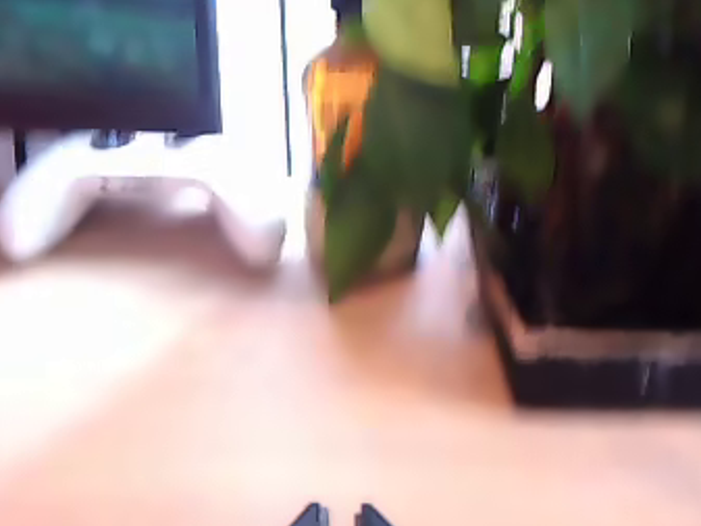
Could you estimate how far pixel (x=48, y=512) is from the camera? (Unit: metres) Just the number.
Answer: 0.350
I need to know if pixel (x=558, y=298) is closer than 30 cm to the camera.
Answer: no
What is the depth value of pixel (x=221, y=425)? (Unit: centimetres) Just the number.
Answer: 39.3
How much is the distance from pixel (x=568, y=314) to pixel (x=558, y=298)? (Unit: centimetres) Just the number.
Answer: 0.9
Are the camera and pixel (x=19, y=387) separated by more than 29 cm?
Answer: yes
